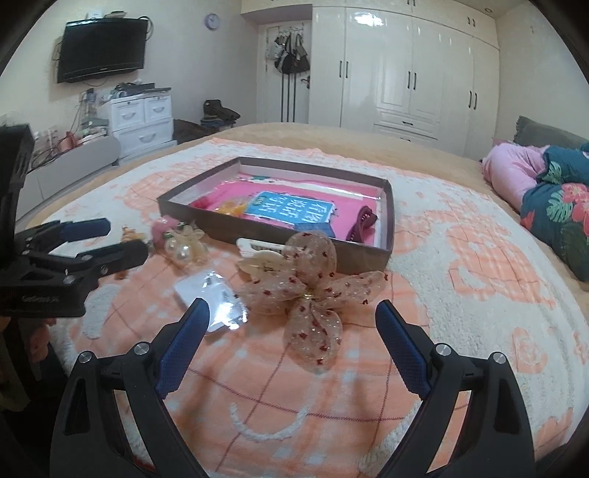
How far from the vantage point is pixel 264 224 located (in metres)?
0.22

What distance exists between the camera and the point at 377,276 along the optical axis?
17.7 centimetres

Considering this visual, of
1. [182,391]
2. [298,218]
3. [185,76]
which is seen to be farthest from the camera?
[185,76]

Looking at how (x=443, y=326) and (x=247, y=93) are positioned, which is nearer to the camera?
(x=443, y=326)

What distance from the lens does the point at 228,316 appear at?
15.6cm

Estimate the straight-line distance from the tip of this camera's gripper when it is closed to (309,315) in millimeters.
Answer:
30

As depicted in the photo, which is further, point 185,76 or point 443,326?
point 185,76

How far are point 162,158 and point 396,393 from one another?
0.75 m

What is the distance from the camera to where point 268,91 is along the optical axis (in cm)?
286.2

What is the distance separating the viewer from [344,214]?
0.32 m

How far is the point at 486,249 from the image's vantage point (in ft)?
0.85

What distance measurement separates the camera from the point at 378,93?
2030 millimetres

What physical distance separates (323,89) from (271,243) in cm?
271.1

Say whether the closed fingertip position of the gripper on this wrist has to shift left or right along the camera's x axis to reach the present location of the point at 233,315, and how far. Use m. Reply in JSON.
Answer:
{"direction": "left", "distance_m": 0.045}

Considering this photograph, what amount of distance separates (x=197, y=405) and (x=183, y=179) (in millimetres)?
428

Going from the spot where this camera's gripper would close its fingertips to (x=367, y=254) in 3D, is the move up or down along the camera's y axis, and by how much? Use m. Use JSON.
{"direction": "up", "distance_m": 0.025}

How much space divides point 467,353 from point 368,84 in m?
2.76

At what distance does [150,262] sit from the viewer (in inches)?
8.33

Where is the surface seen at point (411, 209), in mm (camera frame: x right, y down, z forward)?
(204, -56, 346)

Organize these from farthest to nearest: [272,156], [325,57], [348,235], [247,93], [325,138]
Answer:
[247,93], [325,57], [325,138], [272,156], [348,235]

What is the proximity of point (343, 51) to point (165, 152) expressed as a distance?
2455mm

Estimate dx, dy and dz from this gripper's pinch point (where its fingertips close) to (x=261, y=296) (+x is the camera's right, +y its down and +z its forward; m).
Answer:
(-0.022, 0.001, 0.023)

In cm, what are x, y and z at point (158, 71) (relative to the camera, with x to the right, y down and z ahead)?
(-119.4, -152.9, 131.0)

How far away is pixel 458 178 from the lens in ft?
2.10

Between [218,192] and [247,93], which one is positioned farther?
[247,93]

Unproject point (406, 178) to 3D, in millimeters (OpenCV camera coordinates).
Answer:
(291, -163, 510)

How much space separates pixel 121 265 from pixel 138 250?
0.02 m
